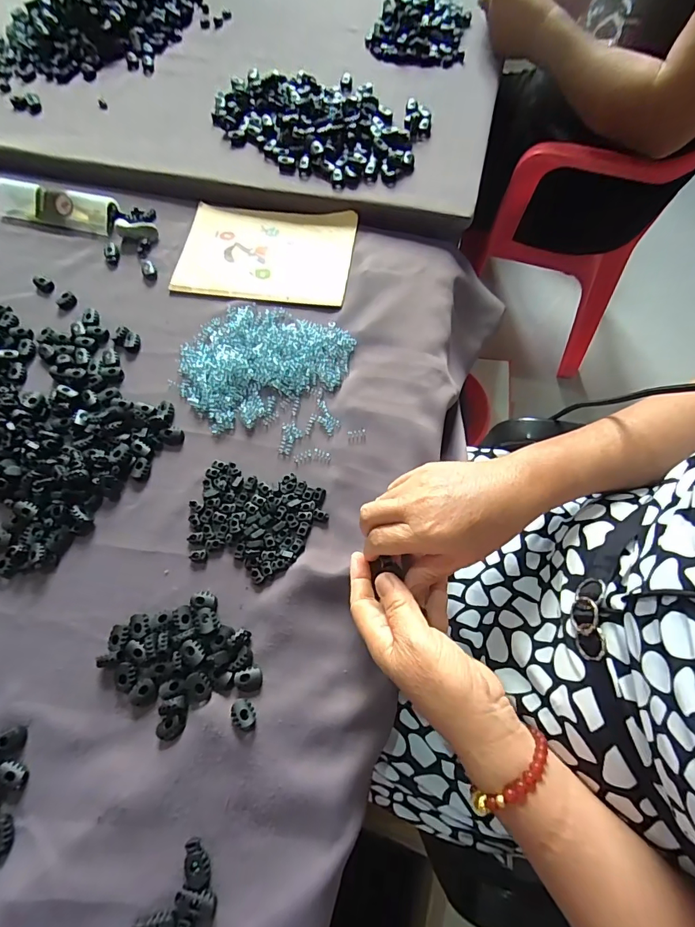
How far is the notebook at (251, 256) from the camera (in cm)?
53.4
